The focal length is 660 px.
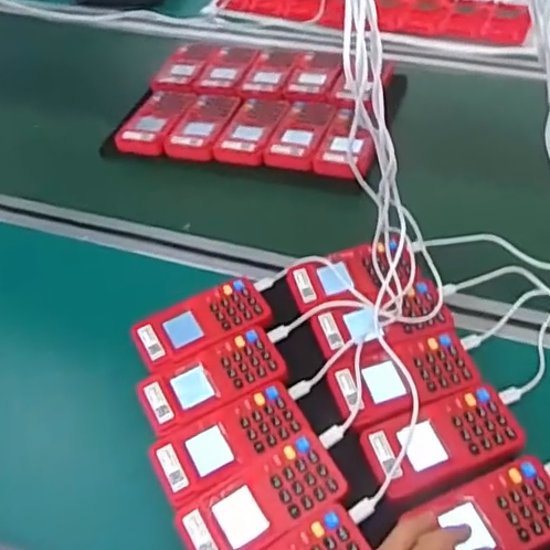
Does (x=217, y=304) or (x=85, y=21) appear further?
(x=85, y=21)

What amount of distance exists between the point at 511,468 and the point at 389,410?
10.3 cm

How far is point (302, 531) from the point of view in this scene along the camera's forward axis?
46.0 centimetres

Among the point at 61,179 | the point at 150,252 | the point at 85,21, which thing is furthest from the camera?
the point at 85,21

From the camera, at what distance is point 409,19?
98.3cm

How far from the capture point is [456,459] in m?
0.485

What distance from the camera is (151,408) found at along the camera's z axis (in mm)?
550

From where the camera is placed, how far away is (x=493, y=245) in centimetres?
60.8

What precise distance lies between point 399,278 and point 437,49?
49.6 centimetres

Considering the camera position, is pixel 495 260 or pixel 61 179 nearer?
pixel 495 260

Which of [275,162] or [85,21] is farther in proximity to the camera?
[85,21]

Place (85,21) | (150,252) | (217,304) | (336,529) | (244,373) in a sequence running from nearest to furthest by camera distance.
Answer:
(336,529) < (244,373) < (217,304) < (150,252) < (85,21)

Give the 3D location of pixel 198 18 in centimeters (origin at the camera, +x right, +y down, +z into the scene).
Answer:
(-11.9, -40.2, 104.2)

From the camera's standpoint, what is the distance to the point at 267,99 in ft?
2.789

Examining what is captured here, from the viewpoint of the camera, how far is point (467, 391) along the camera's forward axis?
1.719 ft

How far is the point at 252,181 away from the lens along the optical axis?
0.866 m

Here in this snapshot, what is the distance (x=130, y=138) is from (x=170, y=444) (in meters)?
0.435

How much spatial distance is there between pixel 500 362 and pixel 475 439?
0.105 metres

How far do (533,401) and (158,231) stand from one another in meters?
0.431

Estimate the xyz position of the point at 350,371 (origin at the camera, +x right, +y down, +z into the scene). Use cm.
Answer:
(6.4, 8.1, 54.6)

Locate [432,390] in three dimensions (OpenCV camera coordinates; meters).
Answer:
(0.129, 0.094, 0.526)

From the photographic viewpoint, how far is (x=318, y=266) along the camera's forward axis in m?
0.632

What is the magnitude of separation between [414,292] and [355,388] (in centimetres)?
11.9
